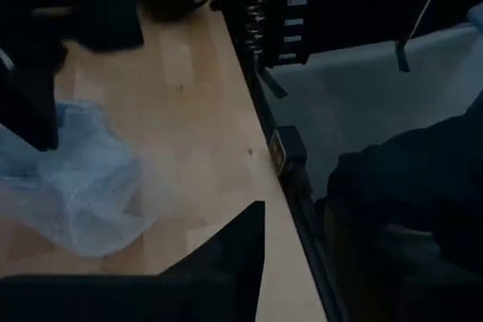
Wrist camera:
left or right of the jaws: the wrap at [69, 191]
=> Looks like left.
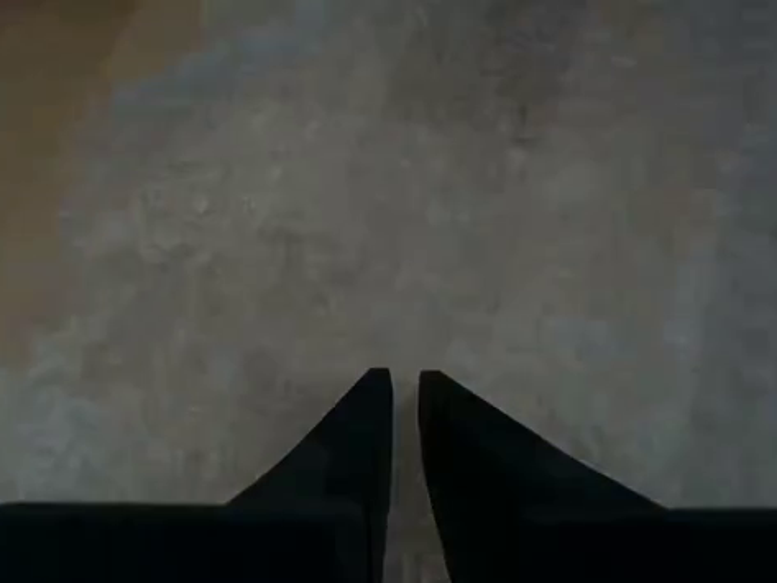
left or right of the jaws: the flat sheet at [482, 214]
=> Looks like right.
